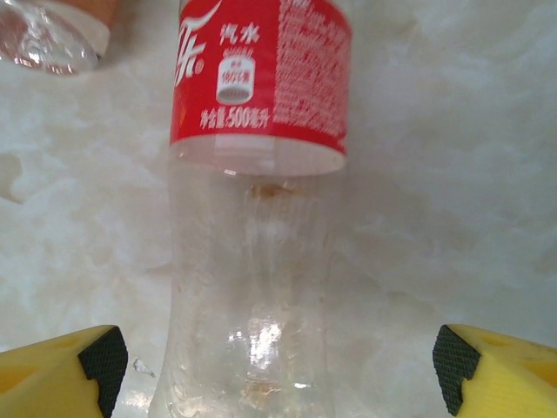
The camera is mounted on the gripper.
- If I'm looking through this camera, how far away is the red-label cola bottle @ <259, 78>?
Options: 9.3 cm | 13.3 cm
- 9.3 cm
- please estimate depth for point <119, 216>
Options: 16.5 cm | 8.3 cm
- 16.5 cm
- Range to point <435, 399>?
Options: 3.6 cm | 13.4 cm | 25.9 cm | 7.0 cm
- 13.4 cm
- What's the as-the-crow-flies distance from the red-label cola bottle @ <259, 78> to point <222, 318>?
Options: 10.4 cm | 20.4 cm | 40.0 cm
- 10.4 cm
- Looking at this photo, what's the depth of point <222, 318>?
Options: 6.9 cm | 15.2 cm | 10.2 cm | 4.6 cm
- 15.2 cm
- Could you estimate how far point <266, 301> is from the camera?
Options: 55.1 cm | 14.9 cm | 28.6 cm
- 14.9 cm
